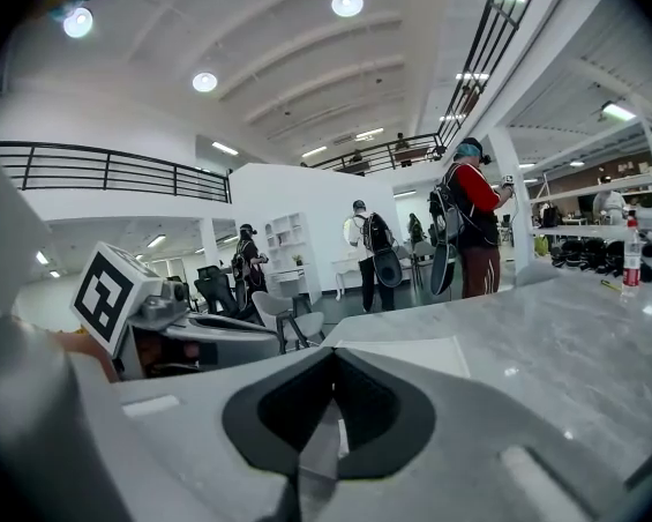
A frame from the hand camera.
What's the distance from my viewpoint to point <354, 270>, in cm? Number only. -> 330.6
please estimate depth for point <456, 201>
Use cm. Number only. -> 99.7
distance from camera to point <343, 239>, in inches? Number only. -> 135.3
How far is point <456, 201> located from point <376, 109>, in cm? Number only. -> 639.8
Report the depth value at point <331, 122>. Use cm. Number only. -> 546.1
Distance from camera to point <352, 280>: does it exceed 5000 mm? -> no
